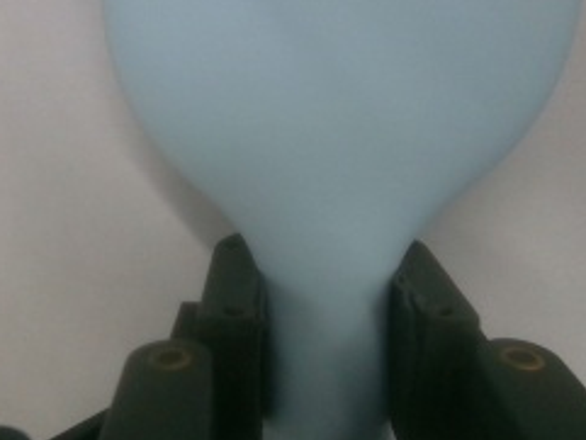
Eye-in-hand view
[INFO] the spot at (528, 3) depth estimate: 2.6 inches
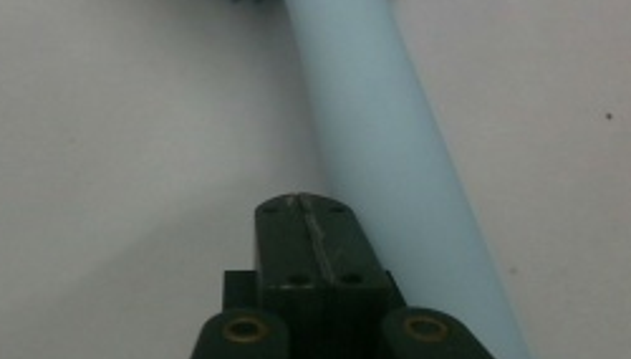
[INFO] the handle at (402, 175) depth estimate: 4.0 inches
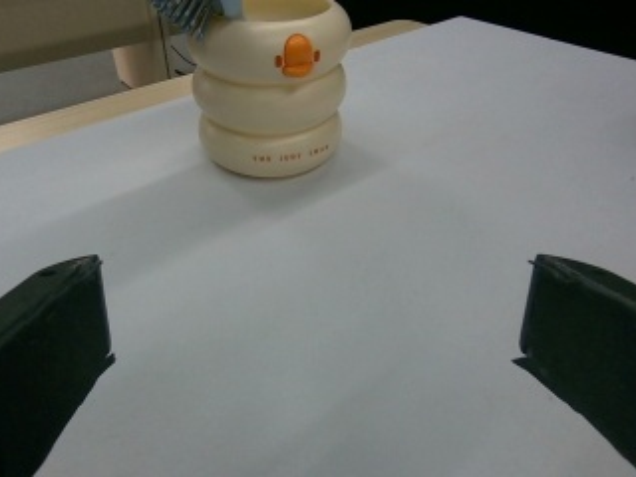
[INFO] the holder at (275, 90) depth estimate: 9.7 inches
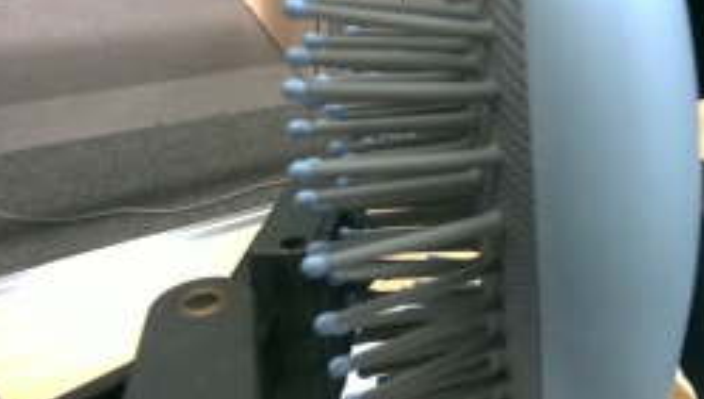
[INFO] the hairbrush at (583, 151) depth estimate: 2.3 inches
